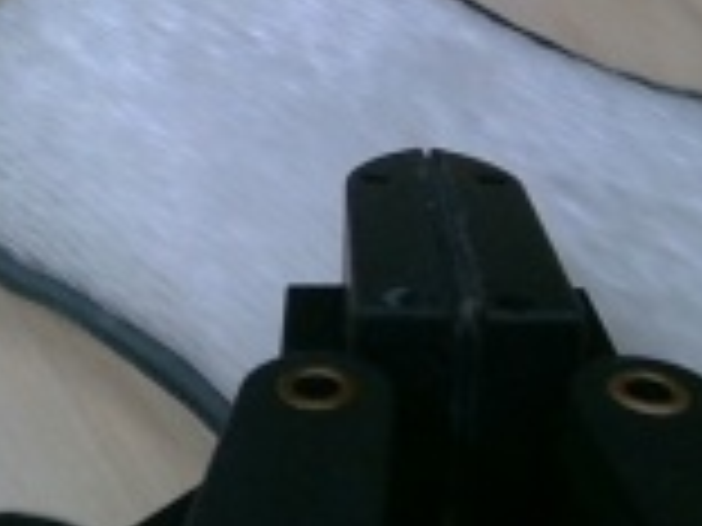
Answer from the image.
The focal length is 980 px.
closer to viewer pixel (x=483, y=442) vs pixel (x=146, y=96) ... Pixel (x=483, y=442)
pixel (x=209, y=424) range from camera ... 15 centimeters
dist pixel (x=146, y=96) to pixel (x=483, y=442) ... 11 centimeters
